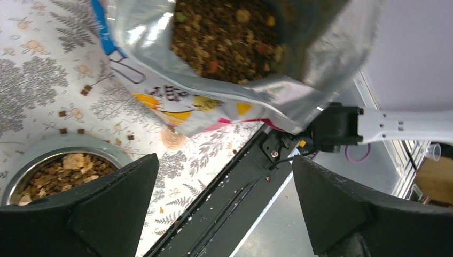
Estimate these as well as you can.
lateral move to align with the bowl at (59, 141) ... left: 22.5 centimeters
the bowl at (59, 141) forward distance from tips along the gripper's axis ... 10.4 centimeters
